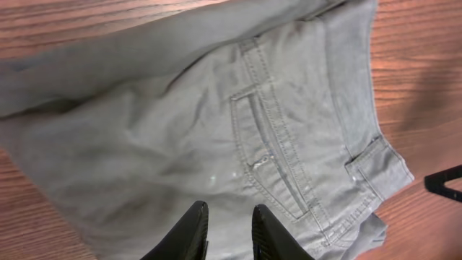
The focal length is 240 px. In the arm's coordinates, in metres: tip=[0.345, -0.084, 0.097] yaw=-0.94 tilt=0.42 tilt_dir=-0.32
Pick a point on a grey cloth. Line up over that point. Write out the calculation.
Grey cloth: at (206, 105)
Going straight down, the gripper lands at: (186, 144)
Error right in the picture ≈ 0.017 m
Error up in the picture ≈ 0.031 m
Picture right, in the arm's axes = (cos(yaw), sin(yaw)) = (cos(-0.94), sin(-0.94)) = (0.590, -0.808)
Picture up, in the arm's axes = (-sin(yaw), cos(yaw)) = (0.808, 0.590)
Move = error right × picture right + error up × picture up = 0.017 × (0.590, -0.808) + 0.031 × (0.808, 0.590) = (0.035, 0.005) m
Target = tip + move = (0.345, -0.084) + (0.035, 0.005) = (0.380, -0.079) m
Distance to move = √(0.035² + 0.005²) = 0.035 m
Lined up already (within 0.02 m)? 0.035 ≥ 0.02, so no
